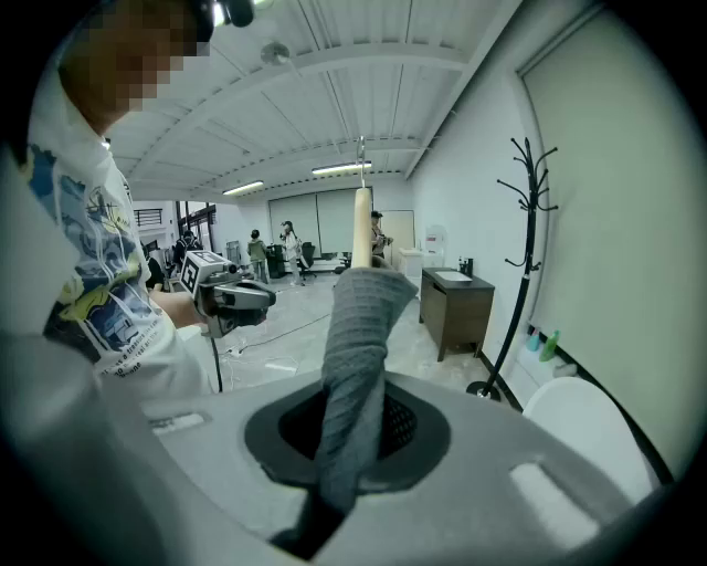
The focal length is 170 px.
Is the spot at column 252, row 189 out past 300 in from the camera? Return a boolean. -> false
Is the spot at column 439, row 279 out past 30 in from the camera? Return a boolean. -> true
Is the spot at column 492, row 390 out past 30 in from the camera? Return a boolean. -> true
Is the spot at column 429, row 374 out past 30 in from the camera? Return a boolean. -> true
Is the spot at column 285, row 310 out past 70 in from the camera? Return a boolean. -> true
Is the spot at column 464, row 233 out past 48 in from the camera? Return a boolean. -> true
